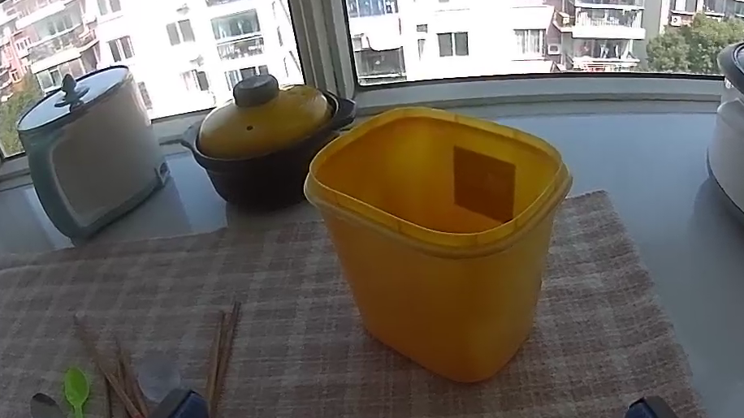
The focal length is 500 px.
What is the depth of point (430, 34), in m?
0.617
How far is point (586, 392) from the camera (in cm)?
31.4
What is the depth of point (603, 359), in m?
0.332
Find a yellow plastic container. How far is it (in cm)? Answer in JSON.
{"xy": [436, 205], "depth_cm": 37.3}
